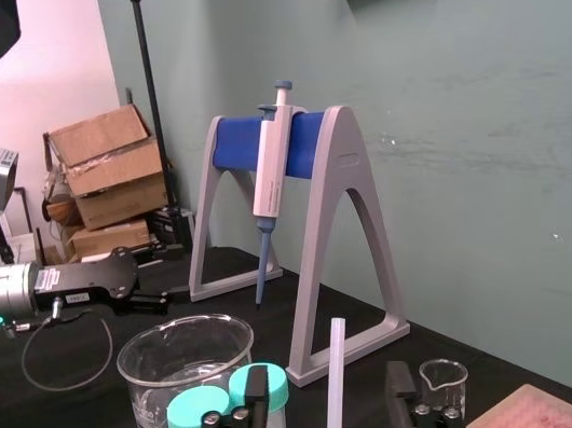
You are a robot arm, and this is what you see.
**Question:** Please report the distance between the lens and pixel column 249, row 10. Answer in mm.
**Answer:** I'd estimate 1170 millimetres.

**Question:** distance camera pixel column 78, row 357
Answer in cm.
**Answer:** 53.3 centimetres.

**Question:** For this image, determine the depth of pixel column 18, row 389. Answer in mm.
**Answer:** 477 millimetres, roughly.

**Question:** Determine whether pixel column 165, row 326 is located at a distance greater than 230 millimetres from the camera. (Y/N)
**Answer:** Y

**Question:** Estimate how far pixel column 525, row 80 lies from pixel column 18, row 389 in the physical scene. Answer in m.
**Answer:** Approximately 0.772 metres.

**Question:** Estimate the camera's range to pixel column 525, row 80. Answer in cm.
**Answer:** Around 61.3 centimetres.

